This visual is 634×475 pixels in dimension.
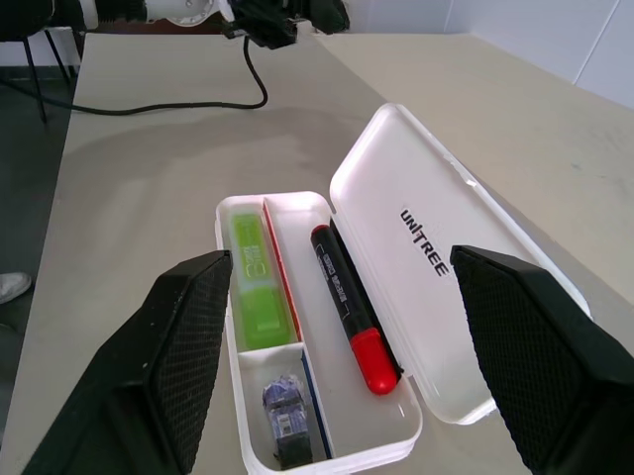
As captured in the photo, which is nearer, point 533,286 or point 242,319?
point 533,286

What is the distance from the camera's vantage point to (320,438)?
191 mm

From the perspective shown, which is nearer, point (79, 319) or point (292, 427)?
point (292, 427)

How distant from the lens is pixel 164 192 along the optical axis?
0.321 m

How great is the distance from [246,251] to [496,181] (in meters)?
0.271

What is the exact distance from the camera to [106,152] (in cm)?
35.6

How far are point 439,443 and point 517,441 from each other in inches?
5.58

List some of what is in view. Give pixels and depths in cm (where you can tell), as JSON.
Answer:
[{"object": "black cable", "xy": [168, 105]}, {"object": "highlighter", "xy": [256, 288], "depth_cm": 24.1}, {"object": "red marker", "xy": [347, 298], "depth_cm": 23.7}]

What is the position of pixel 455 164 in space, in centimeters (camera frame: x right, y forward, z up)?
(7.6, 20.8, 3.9)

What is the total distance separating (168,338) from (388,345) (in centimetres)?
17.1

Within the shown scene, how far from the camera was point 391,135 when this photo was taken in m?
0.261

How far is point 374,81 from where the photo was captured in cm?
55.4

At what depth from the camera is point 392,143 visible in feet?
0.852

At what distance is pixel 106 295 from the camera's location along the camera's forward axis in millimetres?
242

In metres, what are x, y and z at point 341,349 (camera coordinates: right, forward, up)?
(0.017, 0.230, -0.065)

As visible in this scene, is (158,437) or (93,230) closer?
(158,437)

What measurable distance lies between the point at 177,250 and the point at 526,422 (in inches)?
9.73

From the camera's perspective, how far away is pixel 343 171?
294mm
